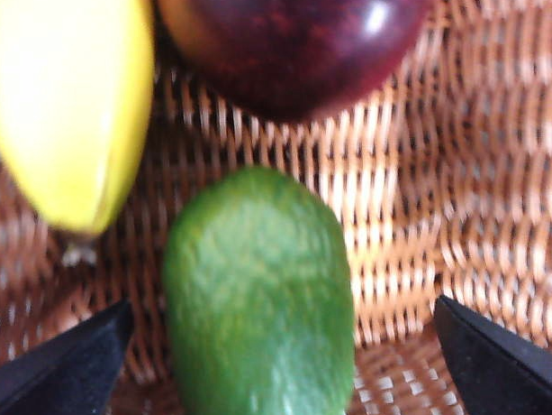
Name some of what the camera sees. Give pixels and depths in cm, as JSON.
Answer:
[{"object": "dark maroon round fruit", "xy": [292, 43], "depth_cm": 8.8}, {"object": "avocado", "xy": [258, 301], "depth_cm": 10.0}, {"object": "brown wicker basket", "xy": [413, 220], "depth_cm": 15.9}, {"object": "yellow banana", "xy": [72, 102], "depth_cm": 10.0}]

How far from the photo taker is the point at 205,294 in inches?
3.99

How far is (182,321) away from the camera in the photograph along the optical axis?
0.104m

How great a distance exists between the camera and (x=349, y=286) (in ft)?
0.390

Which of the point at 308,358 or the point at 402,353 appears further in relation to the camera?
the point at 402,353

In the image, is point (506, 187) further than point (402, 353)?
No

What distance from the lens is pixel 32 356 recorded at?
0.292 ft

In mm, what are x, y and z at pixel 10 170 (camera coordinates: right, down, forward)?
(-65, -9, 102)

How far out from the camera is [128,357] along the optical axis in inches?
5.89

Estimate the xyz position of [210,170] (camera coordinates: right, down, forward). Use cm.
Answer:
(-2.3, -1.3, 14.4)

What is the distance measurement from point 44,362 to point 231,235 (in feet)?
0.158

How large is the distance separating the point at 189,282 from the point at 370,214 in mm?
80

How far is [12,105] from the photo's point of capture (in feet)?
0.323

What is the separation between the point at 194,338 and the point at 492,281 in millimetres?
104

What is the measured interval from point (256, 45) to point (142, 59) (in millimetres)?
36

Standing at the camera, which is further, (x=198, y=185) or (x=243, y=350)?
(x=198, y=185)

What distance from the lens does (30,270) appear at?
121 millimetres

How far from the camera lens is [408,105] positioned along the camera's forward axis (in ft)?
0.499
